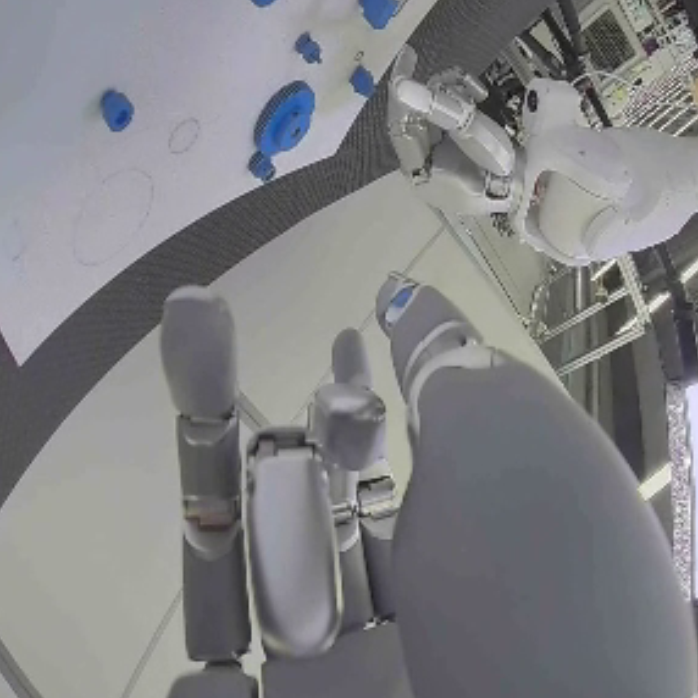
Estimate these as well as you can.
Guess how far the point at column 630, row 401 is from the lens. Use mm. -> 2026 mm
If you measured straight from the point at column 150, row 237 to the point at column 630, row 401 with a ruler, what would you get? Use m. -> 3.052 m
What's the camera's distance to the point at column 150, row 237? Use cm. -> 26.4 cm
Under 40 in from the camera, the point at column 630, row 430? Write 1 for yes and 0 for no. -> 0
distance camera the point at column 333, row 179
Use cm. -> 55.0 cm
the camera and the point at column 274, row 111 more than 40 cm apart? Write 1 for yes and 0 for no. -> 0
